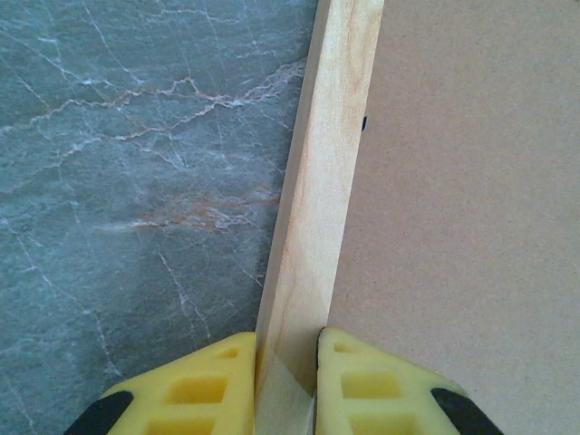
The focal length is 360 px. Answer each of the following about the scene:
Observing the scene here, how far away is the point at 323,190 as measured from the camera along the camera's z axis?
0.094 metres

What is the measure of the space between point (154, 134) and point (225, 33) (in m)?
0.035

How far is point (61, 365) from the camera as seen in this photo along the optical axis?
0.291 ft

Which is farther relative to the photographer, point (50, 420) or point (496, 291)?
point (496, 291)

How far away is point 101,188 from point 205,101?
36 mm

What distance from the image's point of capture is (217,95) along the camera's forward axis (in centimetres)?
10.0

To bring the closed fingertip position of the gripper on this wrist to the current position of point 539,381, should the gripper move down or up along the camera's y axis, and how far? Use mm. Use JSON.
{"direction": "down", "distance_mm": 25}

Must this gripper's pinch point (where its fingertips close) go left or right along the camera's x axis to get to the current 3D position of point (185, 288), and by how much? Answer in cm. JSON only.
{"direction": "left", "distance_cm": 2.8}

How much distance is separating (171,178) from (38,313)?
4.7 centimetres

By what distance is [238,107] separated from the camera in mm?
101

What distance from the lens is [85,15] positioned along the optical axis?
0.091 meters

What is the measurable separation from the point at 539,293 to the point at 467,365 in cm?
3.9

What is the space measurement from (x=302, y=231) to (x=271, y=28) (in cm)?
6.1

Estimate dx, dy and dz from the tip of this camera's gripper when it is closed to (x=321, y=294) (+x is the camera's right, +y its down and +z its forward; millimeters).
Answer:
(8, -15, 0)

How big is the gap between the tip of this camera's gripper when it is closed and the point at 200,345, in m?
0.025

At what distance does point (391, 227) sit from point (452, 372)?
54 millimetres

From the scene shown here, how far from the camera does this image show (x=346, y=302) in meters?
0.108

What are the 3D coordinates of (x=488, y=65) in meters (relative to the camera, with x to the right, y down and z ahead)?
(0.071, -0.053, 0.124)

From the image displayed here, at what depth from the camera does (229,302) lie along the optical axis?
100 millimetres

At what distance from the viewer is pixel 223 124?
0.100 metres

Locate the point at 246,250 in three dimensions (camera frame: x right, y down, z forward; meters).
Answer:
(-0.011, 0.009, 0.101)

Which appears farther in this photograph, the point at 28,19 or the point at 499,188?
the point at 499,188

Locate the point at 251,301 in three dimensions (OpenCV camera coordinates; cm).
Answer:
(-1.0, 2.4, 10.1)

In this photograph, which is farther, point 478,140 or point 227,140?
point 478,140

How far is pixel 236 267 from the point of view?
10.1 cm
